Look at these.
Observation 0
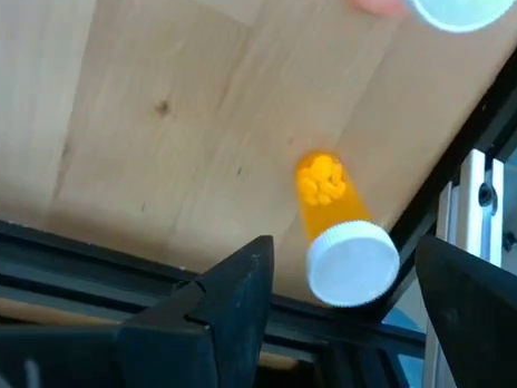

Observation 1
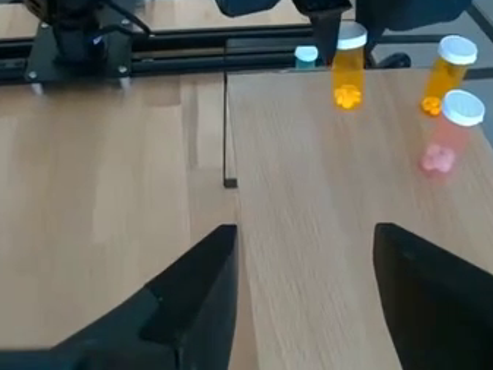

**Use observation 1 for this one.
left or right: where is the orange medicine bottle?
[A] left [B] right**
[B]

